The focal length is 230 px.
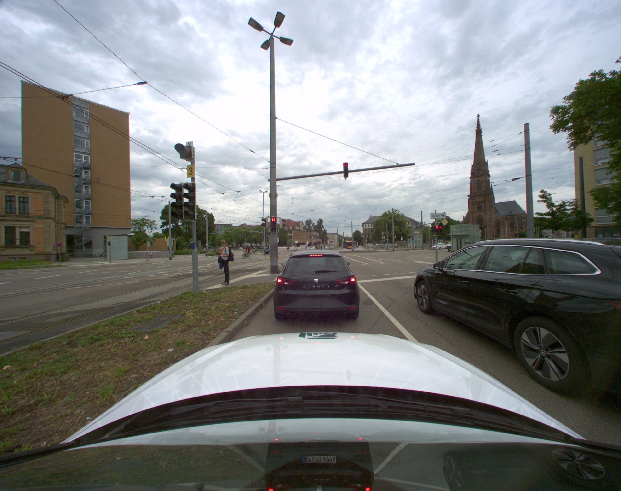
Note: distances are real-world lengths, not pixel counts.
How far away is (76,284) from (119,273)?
5.58 metres

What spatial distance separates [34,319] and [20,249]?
42775 millimetres

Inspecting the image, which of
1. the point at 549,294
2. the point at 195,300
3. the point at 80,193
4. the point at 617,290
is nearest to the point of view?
the point at 617,290

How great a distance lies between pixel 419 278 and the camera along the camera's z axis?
18.4 feet

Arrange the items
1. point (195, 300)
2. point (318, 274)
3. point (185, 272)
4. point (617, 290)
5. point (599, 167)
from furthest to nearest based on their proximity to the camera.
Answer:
point (599, 167) > point (185, 272) > point (195, 300) > point (318, 274) > point (617, 290)

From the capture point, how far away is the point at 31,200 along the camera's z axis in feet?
107

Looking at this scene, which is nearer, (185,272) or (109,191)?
(185,272)

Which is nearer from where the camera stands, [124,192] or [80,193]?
[80,193]

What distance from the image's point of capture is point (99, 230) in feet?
190

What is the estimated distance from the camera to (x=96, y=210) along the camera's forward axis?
5748 cm

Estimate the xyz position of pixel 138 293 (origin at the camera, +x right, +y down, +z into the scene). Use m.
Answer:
(-6.61, 1.81, 8.72)

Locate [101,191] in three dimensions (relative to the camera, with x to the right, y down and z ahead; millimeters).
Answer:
(-53413, -13097, 58287)

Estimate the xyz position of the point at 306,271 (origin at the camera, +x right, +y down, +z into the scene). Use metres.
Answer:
(-0.17, 0.52, 4.42)

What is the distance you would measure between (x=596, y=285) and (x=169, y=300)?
826 cm

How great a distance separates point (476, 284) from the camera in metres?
3.50

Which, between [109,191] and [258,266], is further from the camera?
[109,191]

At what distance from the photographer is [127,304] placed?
687 centimetres

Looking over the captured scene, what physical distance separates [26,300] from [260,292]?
828 cm

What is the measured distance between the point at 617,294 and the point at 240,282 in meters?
10.2

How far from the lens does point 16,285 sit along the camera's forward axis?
12030 mm

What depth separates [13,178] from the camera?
31726mm

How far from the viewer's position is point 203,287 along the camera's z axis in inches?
357

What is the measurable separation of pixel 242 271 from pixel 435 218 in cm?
1618
